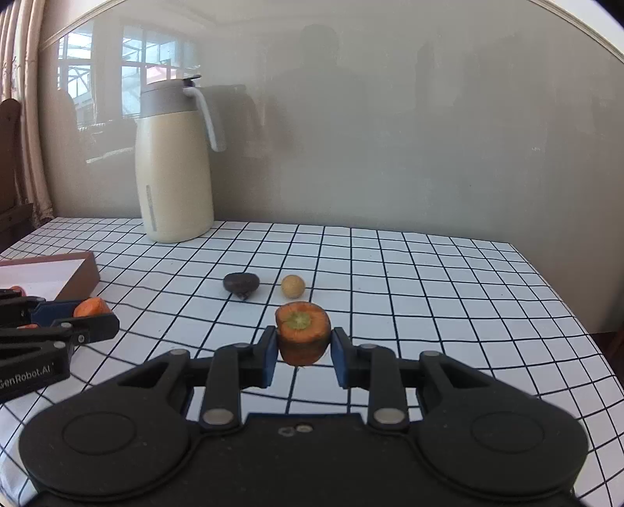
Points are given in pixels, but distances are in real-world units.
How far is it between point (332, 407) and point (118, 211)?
668mm

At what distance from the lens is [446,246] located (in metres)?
0.465

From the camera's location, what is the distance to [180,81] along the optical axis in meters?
0.353

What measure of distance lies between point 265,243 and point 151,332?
0.238 m

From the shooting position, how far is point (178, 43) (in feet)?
1.341

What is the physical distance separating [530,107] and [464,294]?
1.336ft

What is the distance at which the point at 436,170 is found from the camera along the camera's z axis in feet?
1.541

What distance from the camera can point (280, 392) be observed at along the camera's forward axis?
22.1 cm

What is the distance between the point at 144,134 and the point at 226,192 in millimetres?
207

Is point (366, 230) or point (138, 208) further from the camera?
point (138, 208)

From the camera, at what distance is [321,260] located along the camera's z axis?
414mm

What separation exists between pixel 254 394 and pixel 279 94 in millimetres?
465

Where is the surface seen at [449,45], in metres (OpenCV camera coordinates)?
(0.253, -0.384, 0.353)

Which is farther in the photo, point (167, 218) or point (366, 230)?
point (366, 230)

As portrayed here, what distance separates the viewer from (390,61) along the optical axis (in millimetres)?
392

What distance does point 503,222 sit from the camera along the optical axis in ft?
1.598

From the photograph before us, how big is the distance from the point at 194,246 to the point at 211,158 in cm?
19.0

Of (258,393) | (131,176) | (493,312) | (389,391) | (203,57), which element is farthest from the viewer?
(131,176)

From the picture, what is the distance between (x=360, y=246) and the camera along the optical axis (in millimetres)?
457

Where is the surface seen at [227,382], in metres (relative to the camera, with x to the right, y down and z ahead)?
(-0.021, 0.031, 0.072)

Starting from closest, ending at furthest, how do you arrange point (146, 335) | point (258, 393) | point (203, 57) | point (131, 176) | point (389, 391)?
point (389, 391)
point (258, 393)
point (146, 335)
point (203, 57)
point (131, 176)

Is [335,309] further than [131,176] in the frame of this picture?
No

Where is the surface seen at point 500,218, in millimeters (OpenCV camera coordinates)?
(393, -93, 484)
